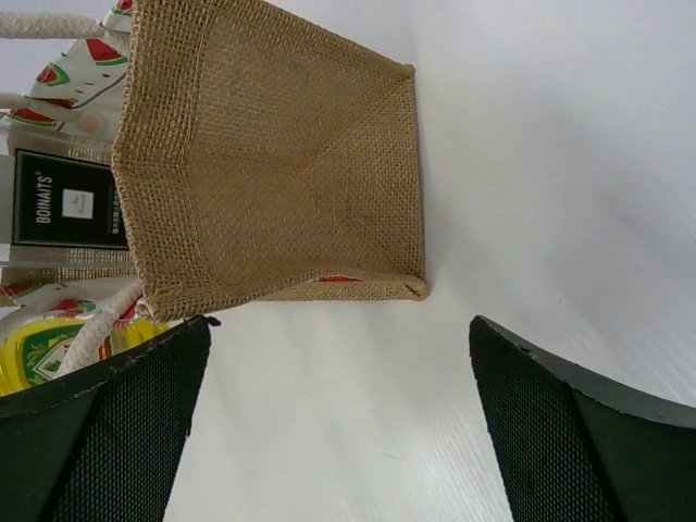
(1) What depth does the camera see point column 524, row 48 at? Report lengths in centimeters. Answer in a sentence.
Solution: The distance between the lens and point column 524, row 48 is 20.5 centimetres.
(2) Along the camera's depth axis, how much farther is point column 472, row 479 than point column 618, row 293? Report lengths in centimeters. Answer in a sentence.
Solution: The distance from the camera to point column 472, row 479 minus the distance to point column 618, row 293 comes out to 4.2 centimetres.
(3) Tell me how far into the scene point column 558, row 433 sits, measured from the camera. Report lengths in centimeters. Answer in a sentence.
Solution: Seen from the camera, point column 558, row 433 lies at a depth of 8.8 centimetres.
